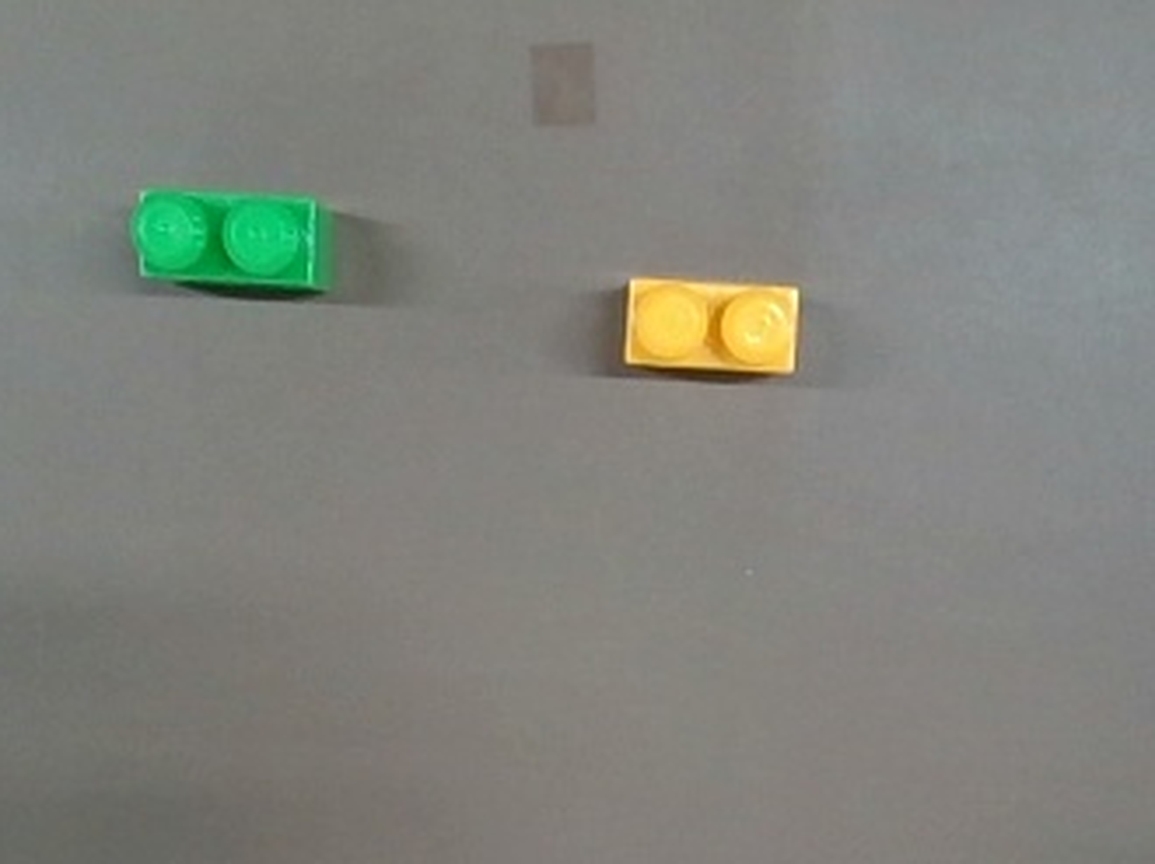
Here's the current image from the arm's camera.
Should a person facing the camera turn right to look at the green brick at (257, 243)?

yes

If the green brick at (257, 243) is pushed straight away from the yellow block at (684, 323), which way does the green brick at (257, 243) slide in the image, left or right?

left

